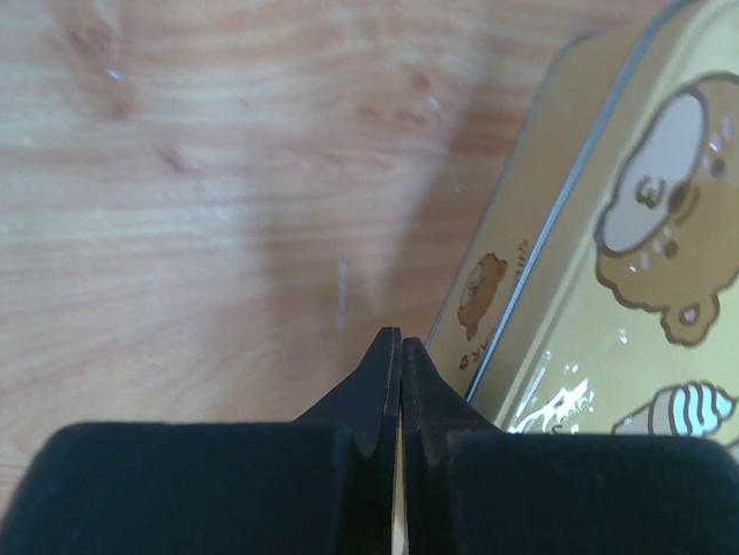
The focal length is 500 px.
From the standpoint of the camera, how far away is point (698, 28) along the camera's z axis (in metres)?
0.106

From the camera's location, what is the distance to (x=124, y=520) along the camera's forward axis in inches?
1.22

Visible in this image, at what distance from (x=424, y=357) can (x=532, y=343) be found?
2.7cm

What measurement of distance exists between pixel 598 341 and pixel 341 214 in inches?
3.39

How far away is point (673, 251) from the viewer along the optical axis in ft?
0.388

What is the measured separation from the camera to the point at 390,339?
0.138m

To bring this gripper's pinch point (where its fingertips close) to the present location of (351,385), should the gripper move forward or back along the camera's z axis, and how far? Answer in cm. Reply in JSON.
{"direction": "back", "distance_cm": 4.8}

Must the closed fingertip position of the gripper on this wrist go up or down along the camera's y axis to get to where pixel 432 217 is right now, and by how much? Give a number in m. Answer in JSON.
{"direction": "up", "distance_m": 0.040}

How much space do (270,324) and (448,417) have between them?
0.097 meters

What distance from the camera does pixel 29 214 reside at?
15.0 cm

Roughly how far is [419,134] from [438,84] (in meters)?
0.016

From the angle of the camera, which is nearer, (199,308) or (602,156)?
(602,156)

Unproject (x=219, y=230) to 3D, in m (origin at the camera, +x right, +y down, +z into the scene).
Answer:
(-0.046, -0.015, 0.158)

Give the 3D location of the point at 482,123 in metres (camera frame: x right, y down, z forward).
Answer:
(0.037, -0.050, 0.160)

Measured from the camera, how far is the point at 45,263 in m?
0.154

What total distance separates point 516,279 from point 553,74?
7.1cm

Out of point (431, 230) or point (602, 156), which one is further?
point (431, 230)

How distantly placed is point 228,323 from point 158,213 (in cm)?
4.0

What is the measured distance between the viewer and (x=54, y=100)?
5.63 inches

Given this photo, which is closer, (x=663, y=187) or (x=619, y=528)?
(x=619, y=528)

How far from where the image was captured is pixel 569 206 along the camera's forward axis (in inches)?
4.61

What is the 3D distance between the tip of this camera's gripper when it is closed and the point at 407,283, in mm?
29

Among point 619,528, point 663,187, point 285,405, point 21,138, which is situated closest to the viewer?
point 619,528

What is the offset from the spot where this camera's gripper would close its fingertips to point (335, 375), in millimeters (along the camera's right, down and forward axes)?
(-21, 14, 28)

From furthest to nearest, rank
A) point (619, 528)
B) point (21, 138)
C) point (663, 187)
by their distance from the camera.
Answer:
point (21, 138)
point (663, 187)
point (619, 528)

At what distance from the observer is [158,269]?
159 millimetres

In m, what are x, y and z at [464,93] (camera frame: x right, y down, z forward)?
(0.030, -0.059, 0.157)
